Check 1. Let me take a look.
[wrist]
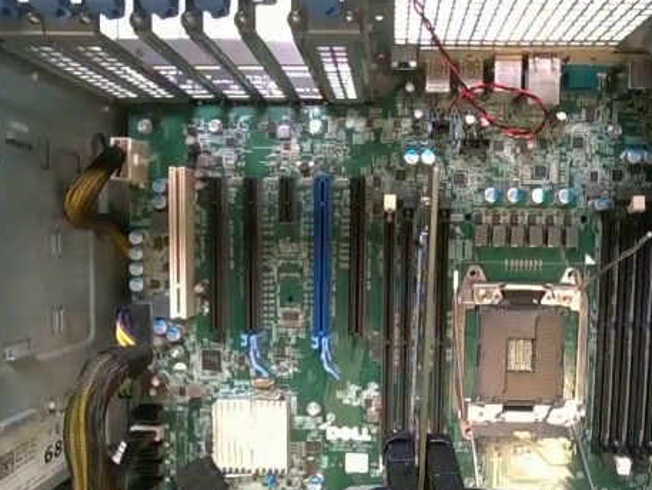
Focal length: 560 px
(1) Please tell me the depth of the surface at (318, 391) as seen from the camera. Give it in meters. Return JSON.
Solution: {"estimate_m": 0.331}
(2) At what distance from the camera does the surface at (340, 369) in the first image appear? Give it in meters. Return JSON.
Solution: {"estimate_m": 0.330}
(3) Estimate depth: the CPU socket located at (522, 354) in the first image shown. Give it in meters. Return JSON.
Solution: {"estimate_m": 0.316}
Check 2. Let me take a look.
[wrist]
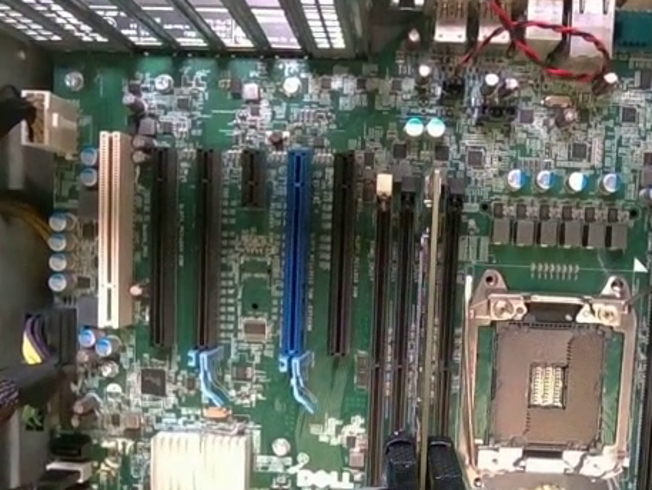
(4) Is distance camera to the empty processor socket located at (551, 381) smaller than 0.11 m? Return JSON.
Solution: {"estimate": false}
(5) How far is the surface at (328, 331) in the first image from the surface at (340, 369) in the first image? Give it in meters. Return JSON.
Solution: {"estimate_m": 0.024}
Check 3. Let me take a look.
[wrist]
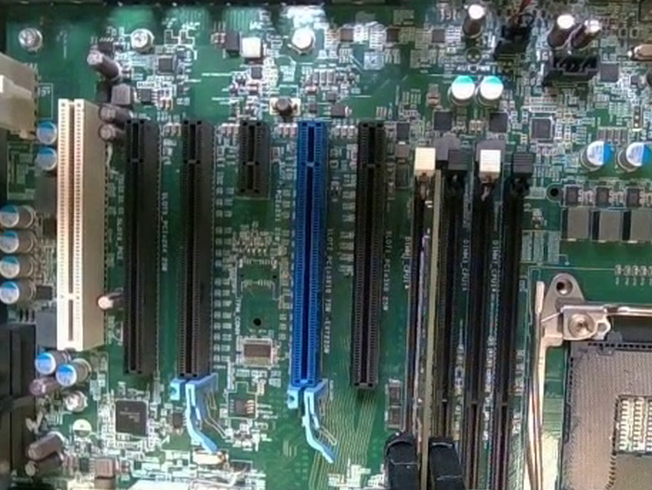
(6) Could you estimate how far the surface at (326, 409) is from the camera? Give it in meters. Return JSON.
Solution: {"estimate_m": 0.200}
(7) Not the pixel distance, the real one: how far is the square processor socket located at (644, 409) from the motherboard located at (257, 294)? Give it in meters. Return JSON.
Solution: {"estimate_m": 0.141}
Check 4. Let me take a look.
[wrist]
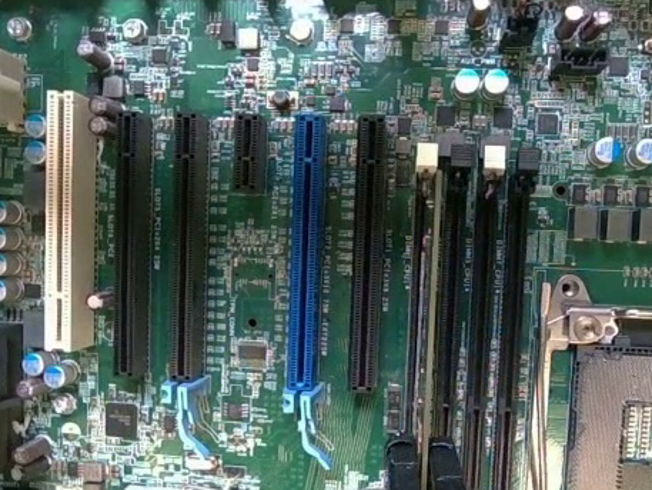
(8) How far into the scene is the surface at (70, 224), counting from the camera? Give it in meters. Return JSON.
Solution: {"estimate_m": 0.191}
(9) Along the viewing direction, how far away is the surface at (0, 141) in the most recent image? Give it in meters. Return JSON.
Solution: {"estimate_m": 0.211}
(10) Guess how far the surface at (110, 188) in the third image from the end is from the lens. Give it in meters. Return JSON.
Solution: {"estimate_m": 0.256}
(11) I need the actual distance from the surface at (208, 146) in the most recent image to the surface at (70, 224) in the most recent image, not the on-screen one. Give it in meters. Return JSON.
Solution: {"estimate_m": 0.052}
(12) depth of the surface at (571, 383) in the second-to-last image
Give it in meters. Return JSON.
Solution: {"estimate_m": 0.185}
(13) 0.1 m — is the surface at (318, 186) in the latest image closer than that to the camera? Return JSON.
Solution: {"estimate": false}
